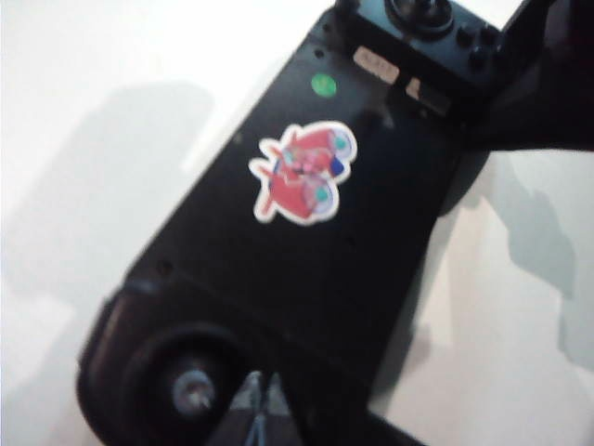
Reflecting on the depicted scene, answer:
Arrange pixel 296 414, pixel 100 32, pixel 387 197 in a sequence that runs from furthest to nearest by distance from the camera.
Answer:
pixel 100 32 → pixel 387 197 → pixel 296 414

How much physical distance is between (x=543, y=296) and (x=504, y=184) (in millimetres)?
59

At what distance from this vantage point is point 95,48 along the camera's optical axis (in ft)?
0.560

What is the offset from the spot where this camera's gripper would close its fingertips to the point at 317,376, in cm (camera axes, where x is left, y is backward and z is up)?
(-1.3, -1.8, -0.3)

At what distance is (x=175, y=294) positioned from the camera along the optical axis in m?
0.114

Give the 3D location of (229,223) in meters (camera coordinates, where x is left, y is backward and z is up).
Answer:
(0.024, -0.135, 0.000)

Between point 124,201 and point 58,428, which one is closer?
point 58,428

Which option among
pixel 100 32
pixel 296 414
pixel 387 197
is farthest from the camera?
pixel 100 32

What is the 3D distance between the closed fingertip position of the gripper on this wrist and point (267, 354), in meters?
0.018

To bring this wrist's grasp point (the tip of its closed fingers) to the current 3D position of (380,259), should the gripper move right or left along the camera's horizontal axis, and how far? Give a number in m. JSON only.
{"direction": "right", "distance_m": 0.035}

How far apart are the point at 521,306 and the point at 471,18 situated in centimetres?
13.2

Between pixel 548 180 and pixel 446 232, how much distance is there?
0.260 feet

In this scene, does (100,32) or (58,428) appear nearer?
(58,428)

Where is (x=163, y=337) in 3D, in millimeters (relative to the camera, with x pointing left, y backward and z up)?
(36, -108, -29)

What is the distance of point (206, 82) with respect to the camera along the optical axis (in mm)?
183

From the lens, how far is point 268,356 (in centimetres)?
11.2

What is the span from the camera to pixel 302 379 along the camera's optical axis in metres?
0.112

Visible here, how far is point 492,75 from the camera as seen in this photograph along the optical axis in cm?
17.6

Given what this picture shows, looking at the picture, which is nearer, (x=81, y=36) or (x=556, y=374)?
(x=81, y=36)

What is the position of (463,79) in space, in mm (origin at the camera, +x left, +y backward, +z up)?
(-65, -173, 59)

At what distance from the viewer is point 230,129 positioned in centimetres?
17.9

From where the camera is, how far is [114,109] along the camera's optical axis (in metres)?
0.165

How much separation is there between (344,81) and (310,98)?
1.8cm

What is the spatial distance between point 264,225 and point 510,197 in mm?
145

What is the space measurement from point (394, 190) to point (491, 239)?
7.8 centimetres

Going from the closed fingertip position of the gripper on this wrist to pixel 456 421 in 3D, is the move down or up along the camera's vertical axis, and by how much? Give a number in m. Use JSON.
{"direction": "down", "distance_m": 0.041}

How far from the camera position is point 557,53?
0.439 ft
